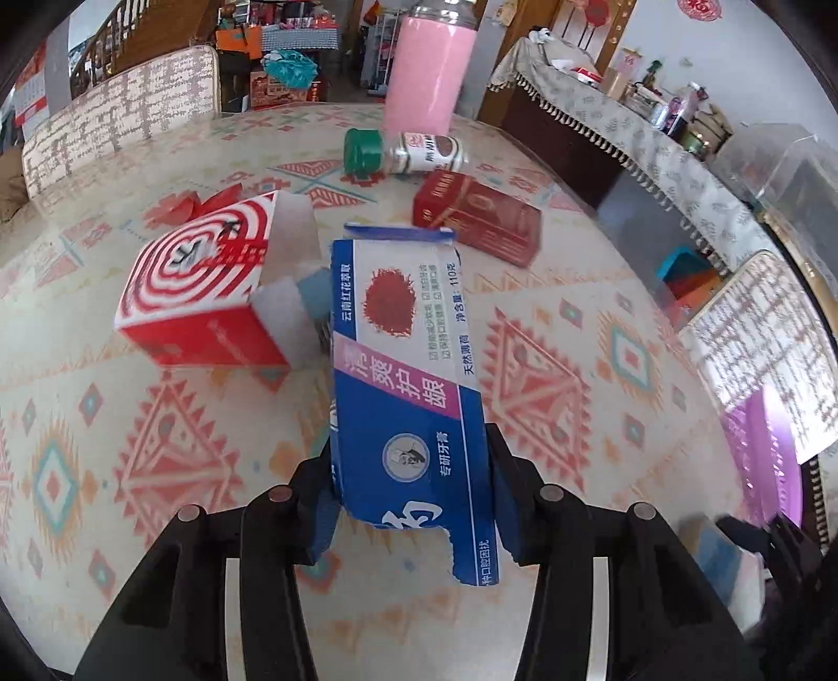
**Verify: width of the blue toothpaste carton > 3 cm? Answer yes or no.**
yes

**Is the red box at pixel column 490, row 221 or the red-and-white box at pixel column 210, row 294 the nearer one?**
red-and-white box

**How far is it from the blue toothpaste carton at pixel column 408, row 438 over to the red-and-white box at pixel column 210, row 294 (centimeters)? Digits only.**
8.2

